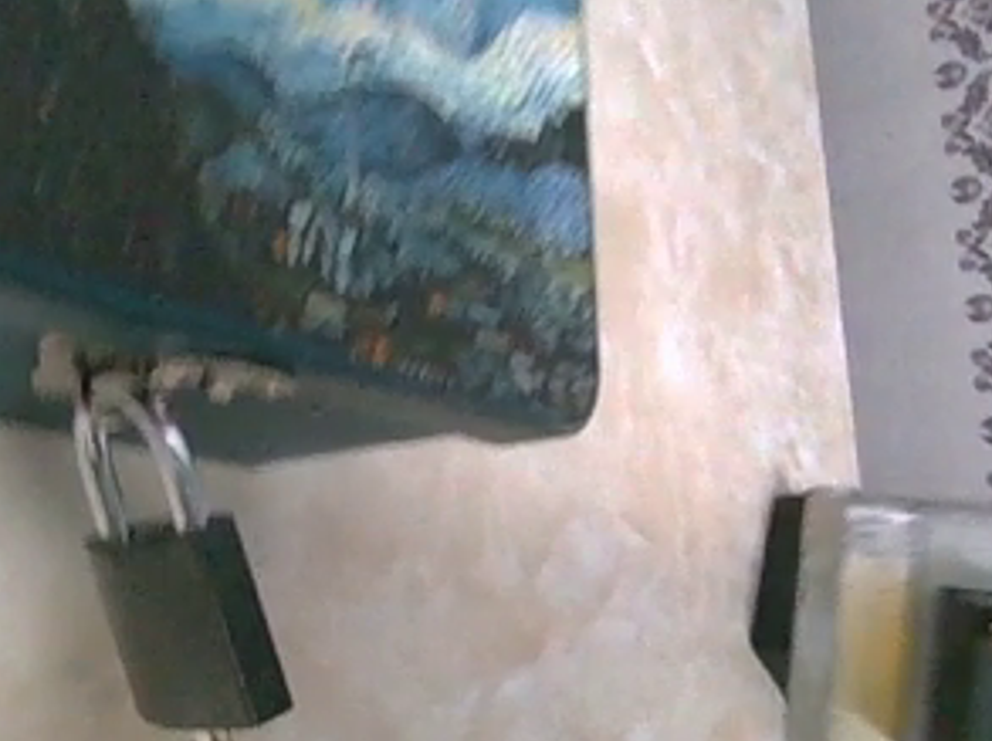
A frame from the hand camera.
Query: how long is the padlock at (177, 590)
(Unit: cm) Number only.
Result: 4.8
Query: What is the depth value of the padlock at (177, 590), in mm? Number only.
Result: 181
